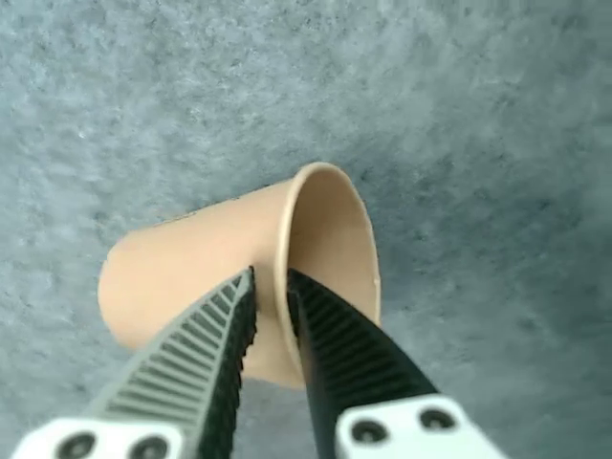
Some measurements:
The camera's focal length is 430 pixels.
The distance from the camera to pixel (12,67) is 179mm.
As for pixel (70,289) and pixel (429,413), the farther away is pixel (70,289).
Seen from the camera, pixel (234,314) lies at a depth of 108mm.
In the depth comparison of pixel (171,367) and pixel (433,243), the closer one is pixel (171,367).
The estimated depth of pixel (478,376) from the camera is 184mm.
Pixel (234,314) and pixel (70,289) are 120mm apart.
